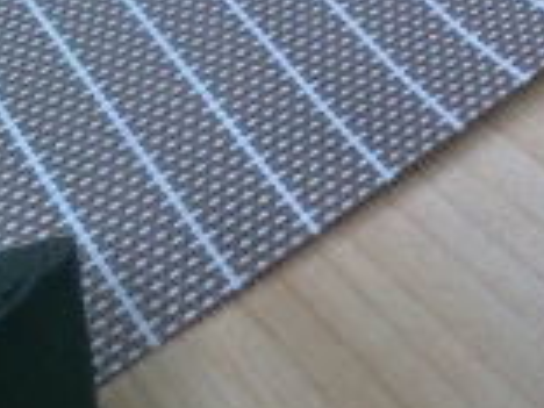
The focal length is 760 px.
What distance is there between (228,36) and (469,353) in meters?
0.077

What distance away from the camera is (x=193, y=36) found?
15.2 centimetres

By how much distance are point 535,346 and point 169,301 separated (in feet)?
0.196

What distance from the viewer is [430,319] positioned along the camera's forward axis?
0.395 feet

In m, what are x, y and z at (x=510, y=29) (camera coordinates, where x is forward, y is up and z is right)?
(0.142, 0.034, 0.046)

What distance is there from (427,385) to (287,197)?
0.040 metres

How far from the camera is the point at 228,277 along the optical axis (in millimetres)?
128

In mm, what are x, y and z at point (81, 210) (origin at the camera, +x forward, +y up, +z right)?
(138, -1, -32)

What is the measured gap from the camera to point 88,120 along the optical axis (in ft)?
0.479

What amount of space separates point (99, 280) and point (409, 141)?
0.192 feet

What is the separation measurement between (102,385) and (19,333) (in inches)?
1.85

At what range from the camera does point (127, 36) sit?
0.154 metres

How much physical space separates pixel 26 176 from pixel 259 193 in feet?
0.139

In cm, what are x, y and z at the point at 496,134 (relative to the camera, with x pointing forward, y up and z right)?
(13.4, 1.3, 4.1)

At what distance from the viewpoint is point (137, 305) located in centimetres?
12.8

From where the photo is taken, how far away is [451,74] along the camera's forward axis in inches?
5.48

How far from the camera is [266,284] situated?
0.127 m

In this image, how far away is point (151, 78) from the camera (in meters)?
0.149
